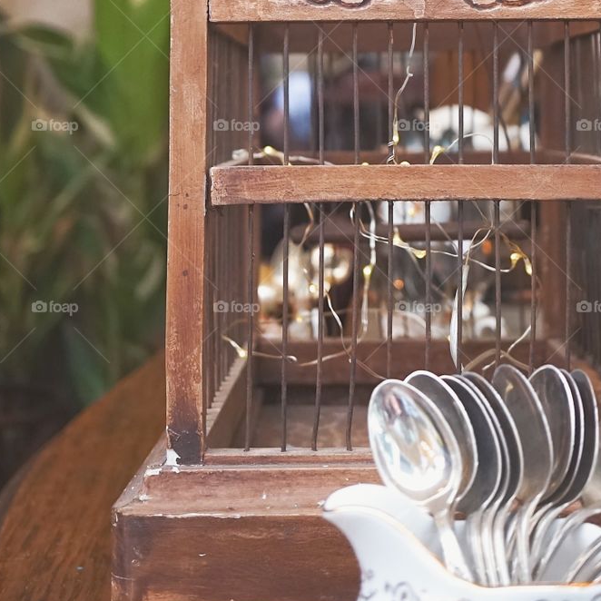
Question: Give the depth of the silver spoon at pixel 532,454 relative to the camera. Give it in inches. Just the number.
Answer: 25.0

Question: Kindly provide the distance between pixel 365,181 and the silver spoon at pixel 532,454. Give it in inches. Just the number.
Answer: 6.3

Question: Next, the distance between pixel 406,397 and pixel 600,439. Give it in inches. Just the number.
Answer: 3.4

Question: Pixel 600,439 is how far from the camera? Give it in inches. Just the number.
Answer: 26.0

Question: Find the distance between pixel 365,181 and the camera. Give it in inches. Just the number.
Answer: 29.2

